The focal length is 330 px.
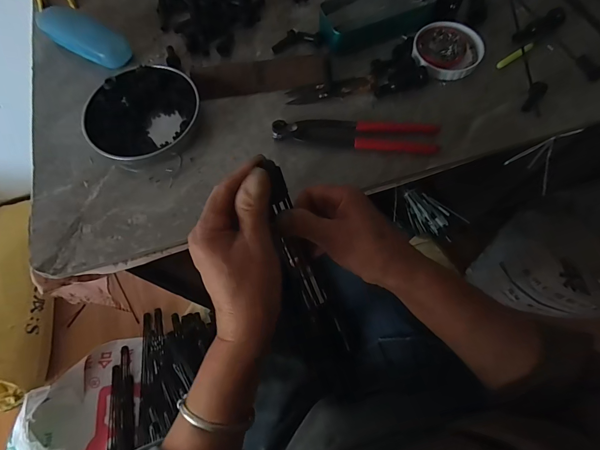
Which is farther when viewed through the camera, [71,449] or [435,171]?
[71,449]

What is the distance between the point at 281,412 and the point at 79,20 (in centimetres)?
61.5

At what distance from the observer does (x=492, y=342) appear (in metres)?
0.276

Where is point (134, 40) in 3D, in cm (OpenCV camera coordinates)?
(-24.9, -27.7, 49.9)

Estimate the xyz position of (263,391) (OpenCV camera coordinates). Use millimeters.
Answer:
(-48, 223, 441)

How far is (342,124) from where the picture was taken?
0.404m

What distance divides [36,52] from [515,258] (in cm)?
115.4

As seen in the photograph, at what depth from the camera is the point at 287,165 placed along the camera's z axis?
0.398 m

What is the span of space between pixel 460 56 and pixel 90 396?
129.1cm

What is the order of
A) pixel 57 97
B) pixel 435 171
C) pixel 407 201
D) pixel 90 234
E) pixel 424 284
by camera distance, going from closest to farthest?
pixel 424 284 → pixel 90 234 → pixel 435 171 → pixel 57 97 → pixel 407 201

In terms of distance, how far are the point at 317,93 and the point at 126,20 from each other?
1.110 feet

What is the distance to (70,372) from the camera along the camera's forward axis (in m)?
1.024

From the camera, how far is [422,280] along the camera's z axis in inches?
10.44

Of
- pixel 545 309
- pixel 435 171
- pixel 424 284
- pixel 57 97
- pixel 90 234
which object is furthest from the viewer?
pixel 545 309

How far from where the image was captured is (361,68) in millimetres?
446

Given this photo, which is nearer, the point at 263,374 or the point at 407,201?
the point at 263,374

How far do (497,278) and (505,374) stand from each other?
88.1cm

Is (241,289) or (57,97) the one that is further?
(57,97)

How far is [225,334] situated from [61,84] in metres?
0.466

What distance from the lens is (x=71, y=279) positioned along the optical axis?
39.6cm

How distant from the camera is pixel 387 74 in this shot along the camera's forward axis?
17.41 inches

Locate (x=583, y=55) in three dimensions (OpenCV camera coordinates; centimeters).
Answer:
(37.9, -22.6, 44.4)

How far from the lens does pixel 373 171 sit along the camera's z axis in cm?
38.9
